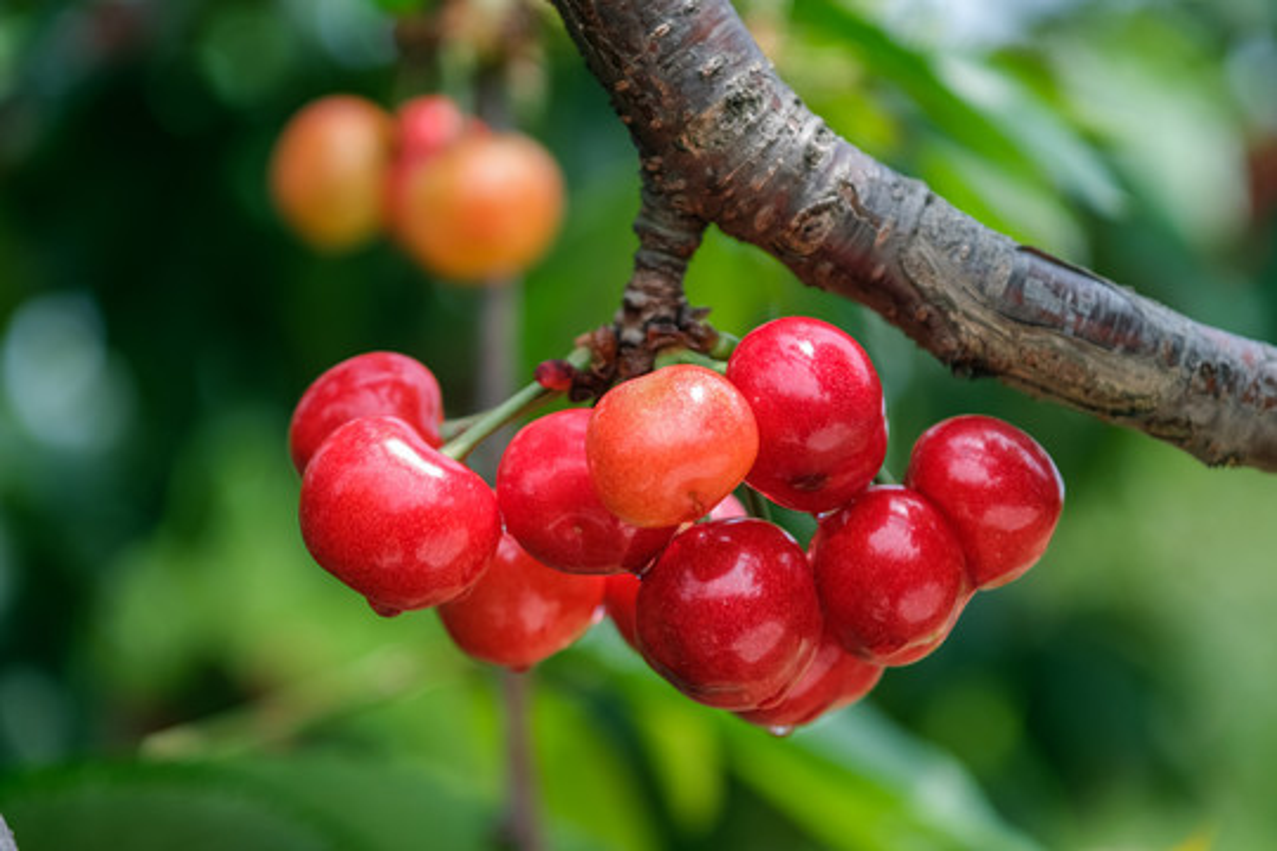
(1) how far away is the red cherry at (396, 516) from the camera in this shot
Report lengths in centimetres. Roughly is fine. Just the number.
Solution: 24
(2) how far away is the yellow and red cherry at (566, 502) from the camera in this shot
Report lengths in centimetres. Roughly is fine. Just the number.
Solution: 24
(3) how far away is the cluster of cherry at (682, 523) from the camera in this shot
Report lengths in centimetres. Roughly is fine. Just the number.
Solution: 24
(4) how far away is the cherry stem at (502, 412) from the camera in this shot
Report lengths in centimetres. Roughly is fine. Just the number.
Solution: 25
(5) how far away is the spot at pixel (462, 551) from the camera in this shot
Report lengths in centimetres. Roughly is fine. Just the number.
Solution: 24
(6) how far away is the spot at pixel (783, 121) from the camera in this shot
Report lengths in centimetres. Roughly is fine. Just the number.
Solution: 23
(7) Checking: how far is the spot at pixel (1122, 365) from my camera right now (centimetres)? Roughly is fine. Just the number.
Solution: 24
